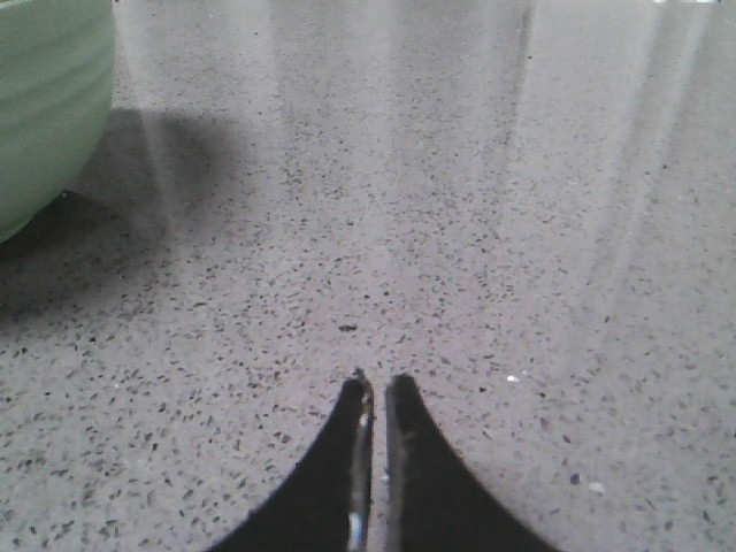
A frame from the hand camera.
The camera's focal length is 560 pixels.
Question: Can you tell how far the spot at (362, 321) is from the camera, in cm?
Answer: 19.3

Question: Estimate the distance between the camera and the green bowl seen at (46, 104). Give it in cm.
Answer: 18.1

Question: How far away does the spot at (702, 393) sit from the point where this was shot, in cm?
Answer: 16.7

